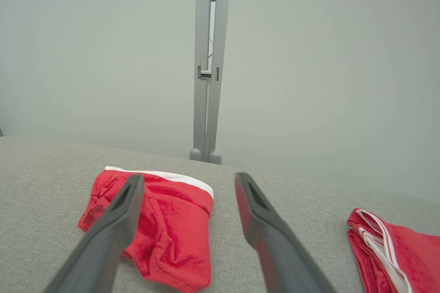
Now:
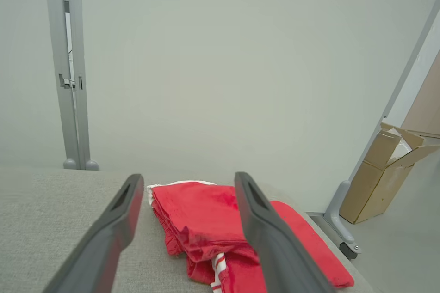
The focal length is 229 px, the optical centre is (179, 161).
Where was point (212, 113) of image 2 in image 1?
[370, 108]
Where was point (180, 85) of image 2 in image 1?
[333, 73]
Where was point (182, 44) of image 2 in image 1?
[345, 24]
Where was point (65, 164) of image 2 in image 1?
[191, 153]
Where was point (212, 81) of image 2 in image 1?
[378, 68]
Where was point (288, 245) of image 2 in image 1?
on the gripper
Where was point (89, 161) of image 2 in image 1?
[213, 153]
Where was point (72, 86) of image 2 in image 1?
[208, 76]
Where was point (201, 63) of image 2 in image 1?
[367, 46]
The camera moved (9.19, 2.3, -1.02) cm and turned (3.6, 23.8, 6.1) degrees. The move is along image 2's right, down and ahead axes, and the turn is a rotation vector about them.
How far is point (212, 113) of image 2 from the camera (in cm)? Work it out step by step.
Match in image 1: (370, 108)
Lens distortion: too large to triangulate
Depth ≈ 70.4 cm
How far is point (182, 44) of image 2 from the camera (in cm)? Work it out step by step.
Match in image 1: (345, 24)
Lens distortion: too large to triangulate
Depth ≈ 61.2 cm
